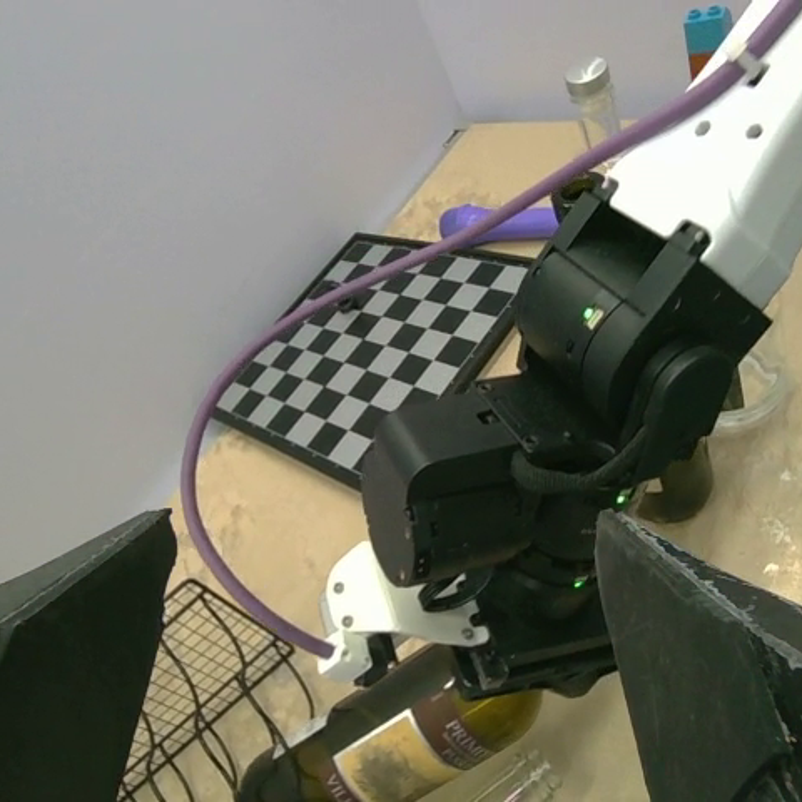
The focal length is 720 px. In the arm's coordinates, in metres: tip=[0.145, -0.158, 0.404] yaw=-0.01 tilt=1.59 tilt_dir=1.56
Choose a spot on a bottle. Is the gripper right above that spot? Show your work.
Bottle: pixel (403, 736)
Where the gripper would land: below the image
Gap right in the image ≈ -0.125 m
Gap up in the image ≈ 0.058 m
Image right, in the arm's axes = (cos(yaw), sin(yaw)) = (cos(-0.01), sin(-0.01)) = (1.000, -0.010)
Image up, in the arm's axes = (-sin(yaw), cos(yaw)) = (0.010, 1.000)
Move = gap right × image right + gap up × image up = -0.125 × (1.000, -0.010) + 0.058 × (0.010, 1.000) = (-0.124, 0.059) m
Target = tip + move = (0.145, -0.158) + (-0.124, 0.059) = (0.021, -0.099) m
Length of the move = √((-0.124)² + 0.059²) = 0.137 m
Lined up (within 0.02 m)? 0.137 ≥ 0.02, so no
